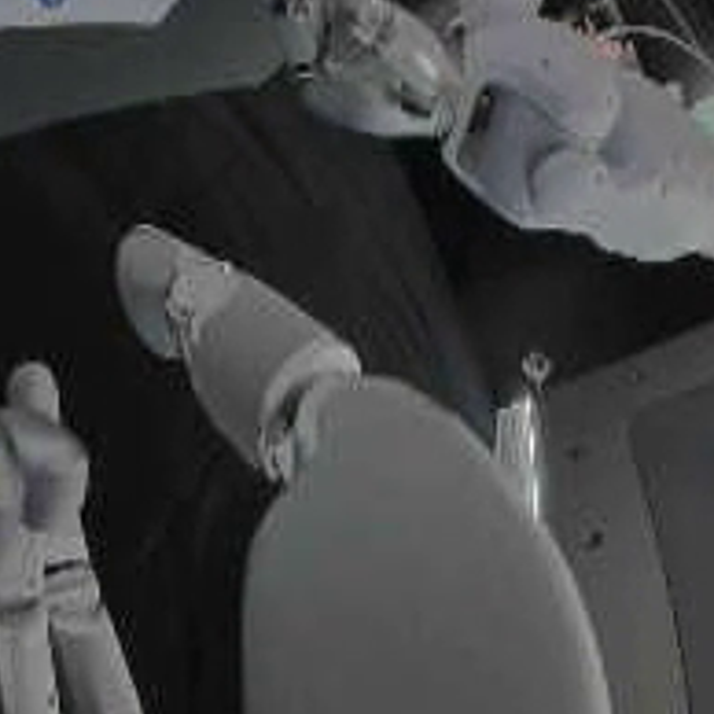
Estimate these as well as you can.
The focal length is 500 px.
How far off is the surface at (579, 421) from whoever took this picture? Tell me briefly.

The distance between the lens and the surface at (579, 421) is 295.2 cm.

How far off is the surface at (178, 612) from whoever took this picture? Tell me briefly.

The distance between the lens and the surface at (178, 612) is 70.3 cm.

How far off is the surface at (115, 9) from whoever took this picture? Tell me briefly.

The distance between the lens and the surface at (115, 9) is 28.4 cm.

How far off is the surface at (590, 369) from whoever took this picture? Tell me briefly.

The distance between the lens and the surface at (590, 369) is 296.7 cm.

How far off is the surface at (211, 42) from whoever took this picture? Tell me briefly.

The distance between the lens and the surface at (211, 42) is 48.6 cm.

